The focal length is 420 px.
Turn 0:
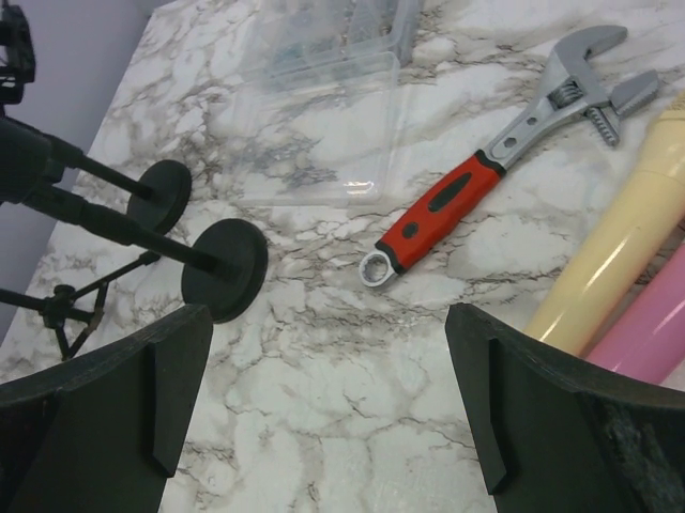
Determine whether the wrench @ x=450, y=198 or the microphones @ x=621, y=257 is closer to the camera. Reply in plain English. The closer one is the microphones.
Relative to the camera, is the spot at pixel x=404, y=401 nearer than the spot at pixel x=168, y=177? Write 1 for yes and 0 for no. 1
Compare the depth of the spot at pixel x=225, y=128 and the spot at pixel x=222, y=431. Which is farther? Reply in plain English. The spot at pixel x=225, y=128, I'd say.
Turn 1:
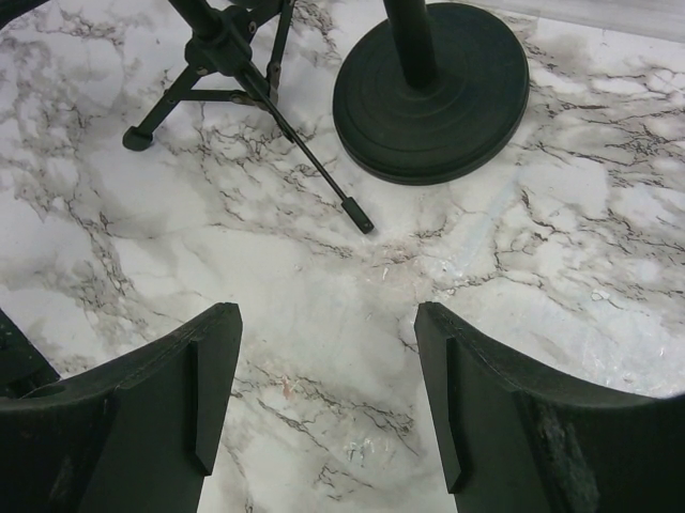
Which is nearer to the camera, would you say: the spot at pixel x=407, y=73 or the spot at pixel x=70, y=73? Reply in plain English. The closer one is the spot at pixel x=407, y=73.
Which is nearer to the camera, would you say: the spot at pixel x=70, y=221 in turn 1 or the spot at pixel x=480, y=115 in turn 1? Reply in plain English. The spot at pixel x=480, y=115 in turn 1.
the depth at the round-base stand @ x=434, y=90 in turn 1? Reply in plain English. About 0.223 metres.
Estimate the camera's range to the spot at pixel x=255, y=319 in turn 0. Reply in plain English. It's 0.394 metres away.
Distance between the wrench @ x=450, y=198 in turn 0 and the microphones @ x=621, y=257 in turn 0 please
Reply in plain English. I get 0.120 metres.
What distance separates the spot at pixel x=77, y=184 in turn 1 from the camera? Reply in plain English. Estimated at 0.320 metres.
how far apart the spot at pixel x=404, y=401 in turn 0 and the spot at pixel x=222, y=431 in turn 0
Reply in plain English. It's about 0.177 metres.
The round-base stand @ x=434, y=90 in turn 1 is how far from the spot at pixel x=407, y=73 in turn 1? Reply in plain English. The distance is about 0.017 metres.
